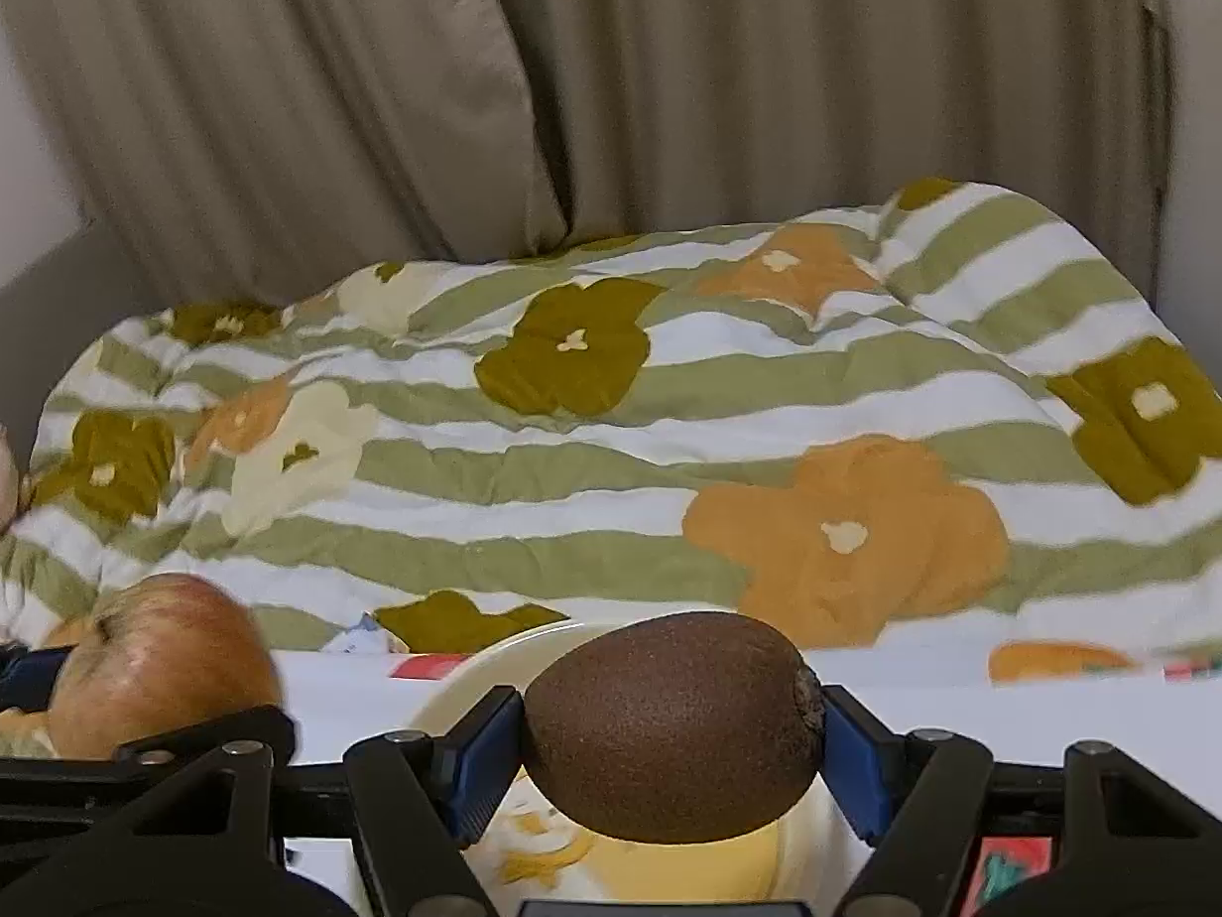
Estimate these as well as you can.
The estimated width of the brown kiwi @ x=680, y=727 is 5cm.
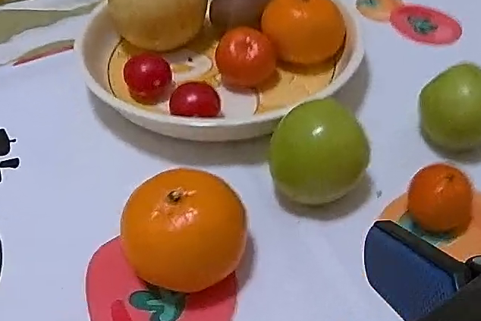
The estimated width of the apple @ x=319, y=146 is 5cm.
